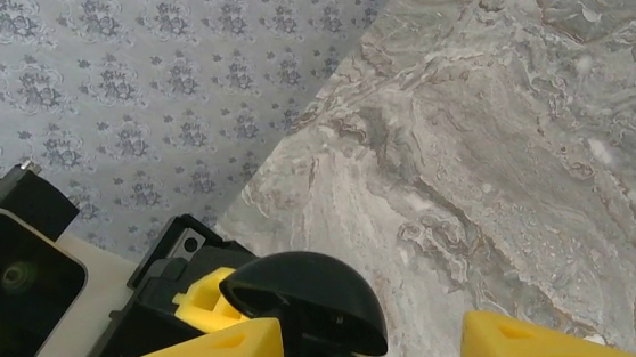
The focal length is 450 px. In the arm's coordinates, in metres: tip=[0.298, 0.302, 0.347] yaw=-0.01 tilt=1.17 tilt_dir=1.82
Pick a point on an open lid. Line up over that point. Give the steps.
Open lid: pixel (302, 303)
Spot straight below the gripper: (390, 343)
Gap right in the picture ~ -0.017 m
Gap up in the picture ~ 0.010 m
Picture right, in the arm's axes = (cos(yaw), sin(yaw)) = (cos(-0.01), sin(-0.01)) = (1.000, -0.010)
Picture up, in the arm's axes = (-sin(yaw), cos(yaw)) = (0.010, 1.000)
Move = gap right * picture right + gap up * picture up = -0.017 * (1.000, -0.010) + 0.010 * (0.010, 1.000) = (-0.017, 0.010) m
New position = tip + move = (0.298, 0.302) + (-0.017, 0.010) = (0.281, 0.312) m
Length of the move = sqrt((-0.017)**2 + 0.010**2) = 0.01972 m
Lined up already (within 0.02 m)? 0.01972 < 0.02, so yes
